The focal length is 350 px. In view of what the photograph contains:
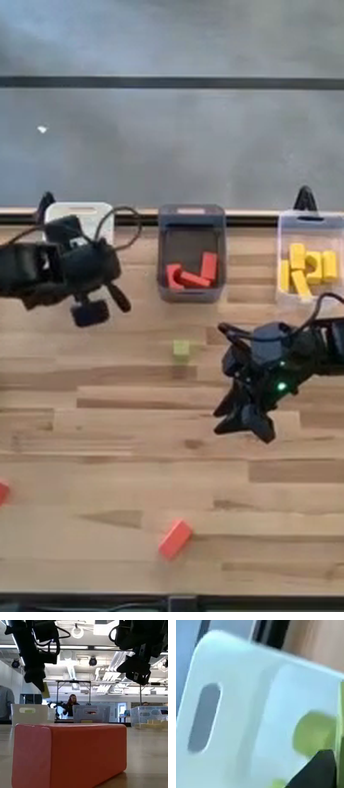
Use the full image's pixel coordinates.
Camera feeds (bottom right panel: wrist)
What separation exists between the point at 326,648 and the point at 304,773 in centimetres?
20.4

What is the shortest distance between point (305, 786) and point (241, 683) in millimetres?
224

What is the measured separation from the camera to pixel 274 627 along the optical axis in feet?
0.99

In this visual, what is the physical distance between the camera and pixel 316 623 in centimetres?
28.5

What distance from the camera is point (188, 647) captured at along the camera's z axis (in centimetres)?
188.3

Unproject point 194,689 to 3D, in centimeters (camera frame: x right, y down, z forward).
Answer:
(-4.6, -1.0, 27.2)

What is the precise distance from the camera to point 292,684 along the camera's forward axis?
11.61 inches

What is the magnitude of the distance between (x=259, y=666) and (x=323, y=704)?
0.211 ft

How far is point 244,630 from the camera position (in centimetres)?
159.0

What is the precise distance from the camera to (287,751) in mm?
294

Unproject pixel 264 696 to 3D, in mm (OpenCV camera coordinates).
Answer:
(5, -7, 311)

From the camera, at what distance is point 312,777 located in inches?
3.25

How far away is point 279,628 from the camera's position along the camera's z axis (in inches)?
12.03

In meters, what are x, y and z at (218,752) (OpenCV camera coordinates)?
(-0.032, 0.040, 0.302)

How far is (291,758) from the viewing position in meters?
0.29
